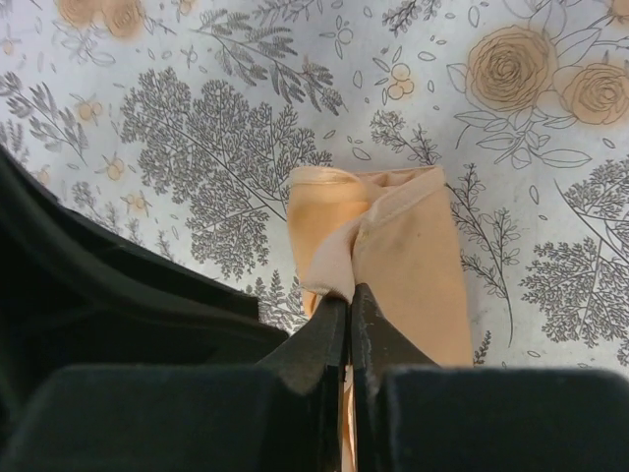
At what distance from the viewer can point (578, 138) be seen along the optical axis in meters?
0.18

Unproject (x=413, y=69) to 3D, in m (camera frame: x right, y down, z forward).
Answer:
(0.049, -0.083, 0.209)

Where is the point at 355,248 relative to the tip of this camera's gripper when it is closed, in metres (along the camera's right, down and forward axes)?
(0.002, -0.016, 0.001)

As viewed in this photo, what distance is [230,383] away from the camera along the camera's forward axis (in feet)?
0.11

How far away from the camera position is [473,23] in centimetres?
19.6

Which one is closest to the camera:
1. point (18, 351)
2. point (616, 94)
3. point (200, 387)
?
point (200, 387)

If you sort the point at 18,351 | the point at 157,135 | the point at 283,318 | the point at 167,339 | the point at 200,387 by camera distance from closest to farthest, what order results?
the point at 200,387 → the point at 18,351 → the point at 167,339 → the point at 283,318 → the point at 157,135

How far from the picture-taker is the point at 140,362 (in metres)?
0.12

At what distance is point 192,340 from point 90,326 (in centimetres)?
3.0

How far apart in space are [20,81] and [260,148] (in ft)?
0.68

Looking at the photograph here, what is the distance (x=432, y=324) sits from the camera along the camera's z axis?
0.602 ft

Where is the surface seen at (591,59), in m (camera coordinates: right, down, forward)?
(0.122, -0.078, 0.177)

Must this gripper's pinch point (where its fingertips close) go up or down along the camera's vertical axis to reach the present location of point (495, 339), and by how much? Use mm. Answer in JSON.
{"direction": "down", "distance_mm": 30}

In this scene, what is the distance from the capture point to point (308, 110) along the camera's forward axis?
0.764 feet

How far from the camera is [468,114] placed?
199 mm

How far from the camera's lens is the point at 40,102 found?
1.037 ft

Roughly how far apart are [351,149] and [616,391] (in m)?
0.20

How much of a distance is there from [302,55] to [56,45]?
0.19 m

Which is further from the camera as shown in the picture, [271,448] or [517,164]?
[517,164]

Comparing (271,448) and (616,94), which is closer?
(271,448)

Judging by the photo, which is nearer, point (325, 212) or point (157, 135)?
point (325, 212)

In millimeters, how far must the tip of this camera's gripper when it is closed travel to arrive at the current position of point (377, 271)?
21

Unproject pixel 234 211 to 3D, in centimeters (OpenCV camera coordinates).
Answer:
(-4.6, -1.4, 25.5)

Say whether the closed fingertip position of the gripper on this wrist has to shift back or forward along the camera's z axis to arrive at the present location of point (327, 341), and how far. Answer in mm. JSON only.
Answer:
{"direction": "back", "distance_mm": 57}

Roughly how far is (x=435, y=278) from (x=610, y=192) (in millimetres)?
86

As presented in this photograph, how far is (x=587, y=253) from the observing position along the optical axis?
0.18m

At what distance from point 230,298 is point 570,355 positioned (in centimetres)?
15.4
